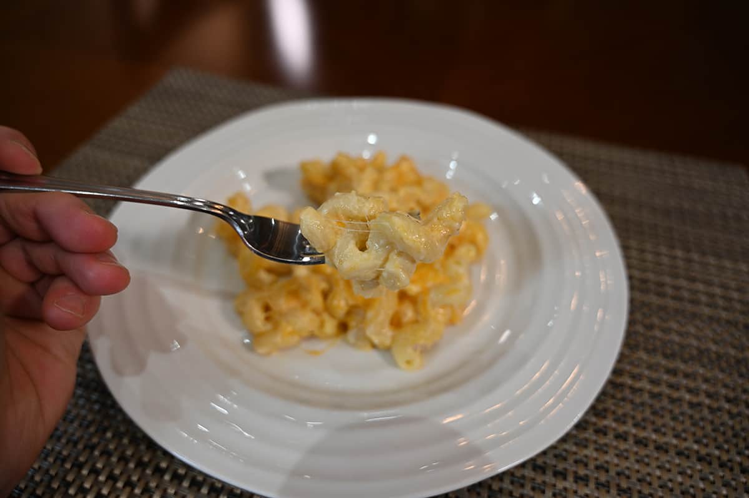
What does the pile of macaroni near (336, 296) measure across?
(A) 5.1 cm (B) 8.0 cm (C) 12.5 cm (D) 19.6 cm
(C)

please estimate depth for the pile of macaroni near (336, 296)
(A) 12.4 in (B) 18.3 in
(A)

